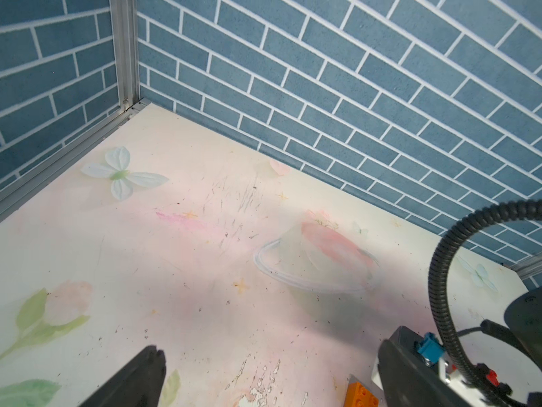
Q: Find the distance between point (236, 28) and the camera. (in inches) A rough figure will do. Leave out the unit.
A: 17
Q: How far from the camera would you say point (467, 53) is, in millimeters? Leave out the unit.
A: 406
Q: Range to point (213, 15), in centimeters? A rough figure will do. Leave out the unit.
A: 43
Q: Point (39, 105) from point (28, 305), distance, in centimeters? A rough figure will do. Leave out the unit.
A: 28
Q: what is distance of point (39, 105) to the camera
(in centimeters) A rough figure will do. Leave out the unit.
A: 34
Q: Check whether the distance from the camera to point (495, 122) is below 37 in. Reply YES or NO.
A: YES.
